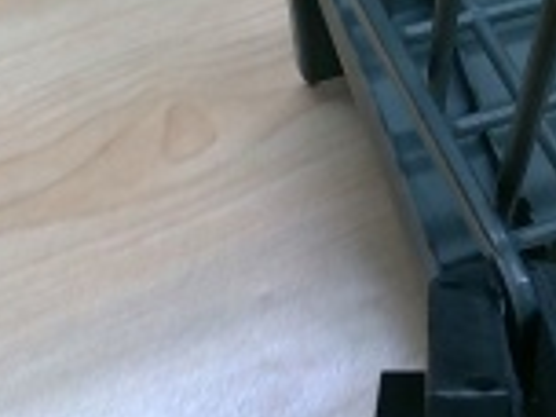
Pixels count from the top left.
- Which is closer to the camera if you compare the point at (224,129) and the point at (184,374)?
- The point at (184,374).
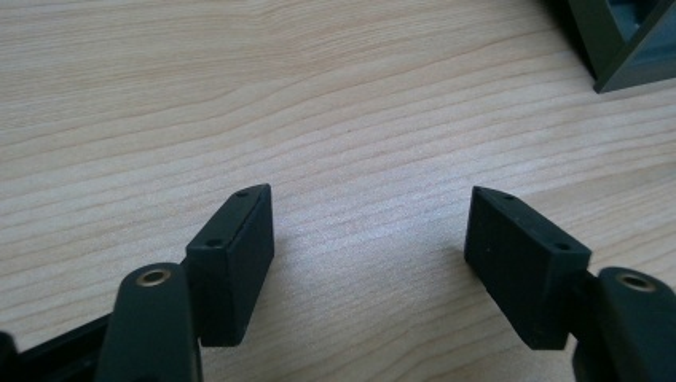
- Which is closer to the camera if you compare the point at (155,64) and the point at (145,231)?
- The point at (145,231).
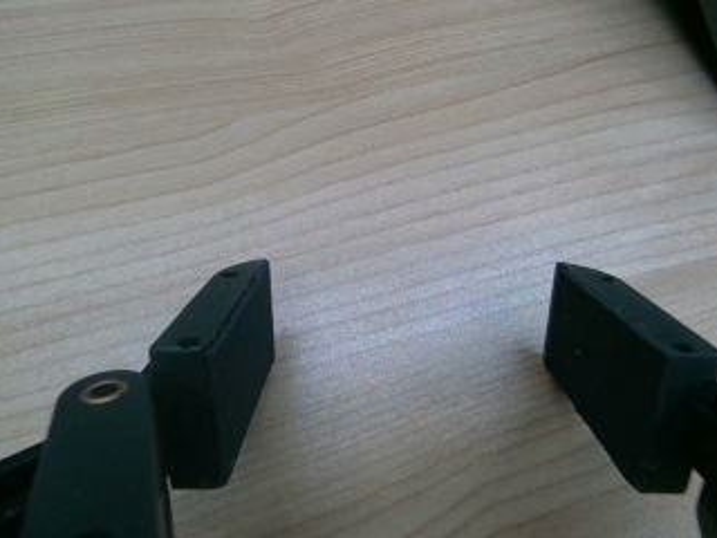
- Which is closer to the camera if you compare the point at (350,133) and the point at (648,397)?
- The point at (648,397).
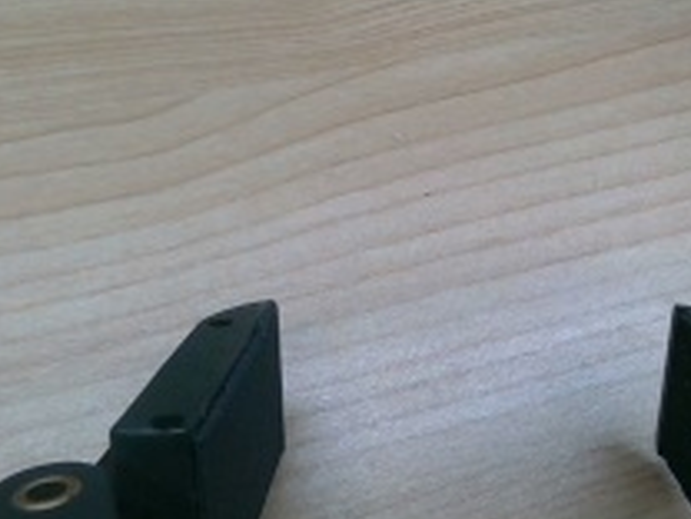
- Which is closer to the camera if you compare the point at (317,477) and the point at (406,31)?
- The point at (317,477).
